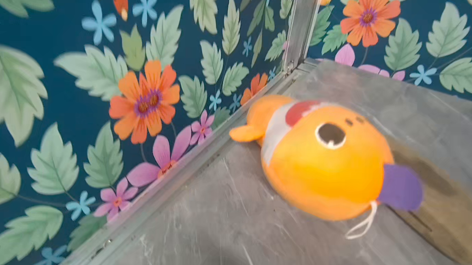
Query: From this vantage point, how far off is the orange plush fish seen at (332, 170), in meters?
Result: It's roughly 0.189 meters from the lens.
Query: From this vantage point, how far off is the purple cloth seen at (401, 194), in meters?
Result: It's roughly 0.181 meters from the lens.
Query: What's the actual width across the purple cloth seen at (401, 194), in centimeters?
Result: Around 3.0 centimeters, I'd say.
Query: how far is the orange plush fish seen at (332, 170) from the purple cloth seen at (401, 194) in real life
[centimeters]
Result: roughly 5.4 centimeters
